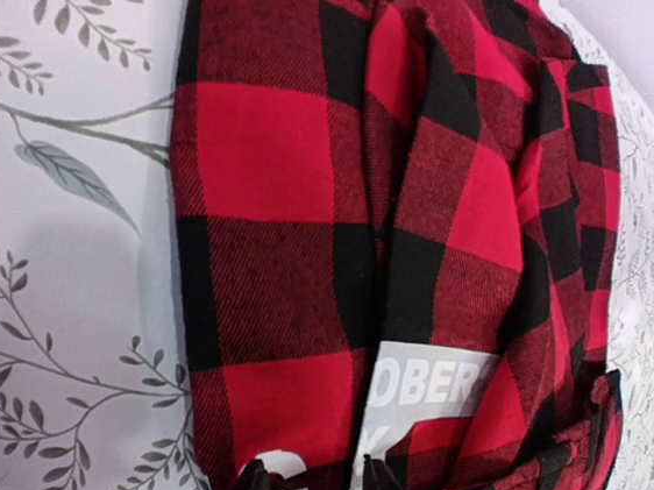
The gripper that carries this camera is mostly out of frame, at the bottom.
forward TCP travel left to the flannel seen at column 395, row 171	5.9 cm.
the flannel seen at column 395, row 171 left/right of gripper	Right.
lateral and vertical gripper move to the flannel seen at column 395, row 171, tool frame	Right 2.4 cm and up 6.5 cm.
